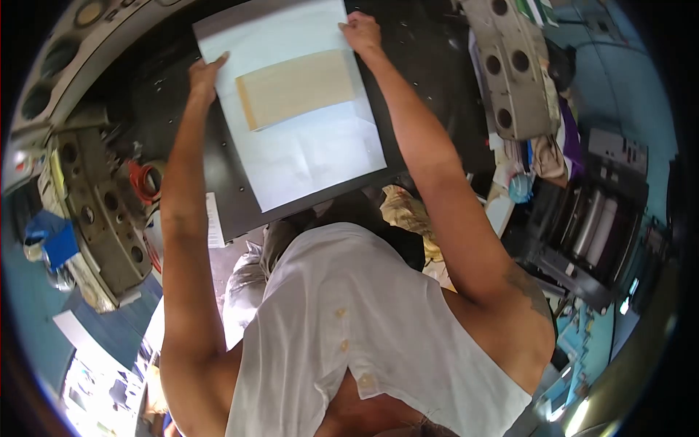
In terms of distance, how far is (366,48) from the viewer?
0.320 meters

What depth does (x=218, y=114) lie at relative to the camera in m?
0.414

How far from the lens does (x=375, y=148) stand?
512 millimetres

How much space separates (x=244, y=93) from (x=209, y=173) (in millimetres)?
214

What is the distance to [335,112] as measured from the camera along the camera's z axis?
1.546 ft

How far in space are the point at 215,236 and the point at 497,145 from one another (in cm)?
89.4

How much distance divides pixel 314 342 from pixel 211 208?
443mm

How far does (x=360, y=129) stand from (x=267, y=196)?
0.266 meters

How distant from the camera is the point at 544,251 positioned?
3.679 feet

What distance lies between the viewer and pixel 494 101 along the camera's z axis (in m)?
0.415

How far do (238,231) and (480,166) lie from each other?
1.169 m

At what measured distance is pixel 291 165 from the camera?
0.489 m

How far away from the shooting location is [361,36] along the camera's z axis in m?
0.315

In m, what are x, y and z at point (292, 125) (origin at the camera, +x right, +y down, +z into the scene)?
(-0.109, -0.192, 0.462)

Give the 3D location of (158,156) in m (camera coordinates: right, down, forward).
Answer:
(-0.448, -0.134, 0.396)

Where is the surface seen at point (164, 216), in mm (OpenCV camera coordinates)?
(-257, 7, 249)

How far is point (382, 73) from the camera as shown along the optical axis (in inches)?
13.02
